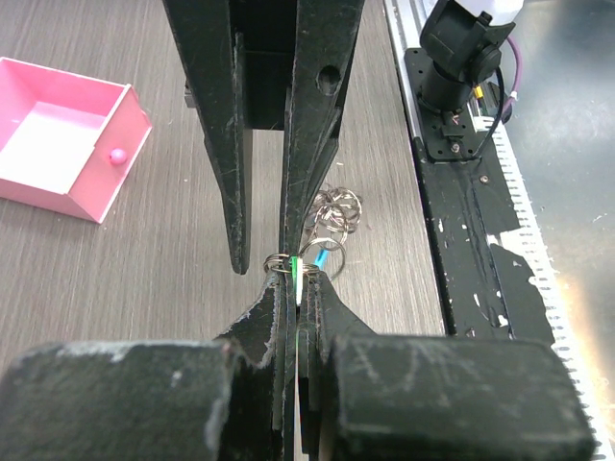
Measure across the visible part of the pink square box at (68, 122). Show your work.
Actual size ≈ 16.0 cm
Endpoints: (50, 208), (79, 75)
Size in the image = √((79 - 50)² + (208 - 75)²) = 136 px
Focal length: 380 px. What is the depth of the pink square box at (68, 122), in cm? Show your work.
Distance = focal length · actual size / size in the image = 380 · 16.0 / 136 = 44.7 cm
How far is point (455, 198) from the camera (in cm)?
46.7
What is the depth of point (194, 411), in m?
0.031
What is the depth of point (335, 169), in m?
0.480
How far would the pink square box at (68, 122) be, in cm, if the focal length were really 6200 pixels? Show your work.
Distance = focal length · actual size / size in the image = 6200 · 16.0 / 136 = 729.4 cm
